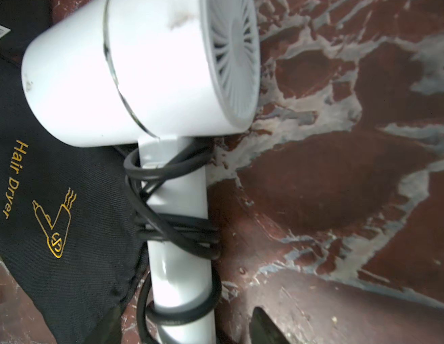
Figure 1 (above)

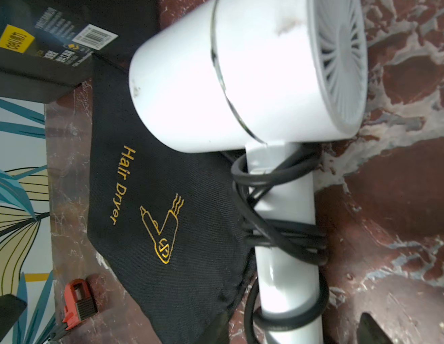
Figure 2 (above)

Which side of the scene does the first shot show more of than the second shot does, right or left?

Right

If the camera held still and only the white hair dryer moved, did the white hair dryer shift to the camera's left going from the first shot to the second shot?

No

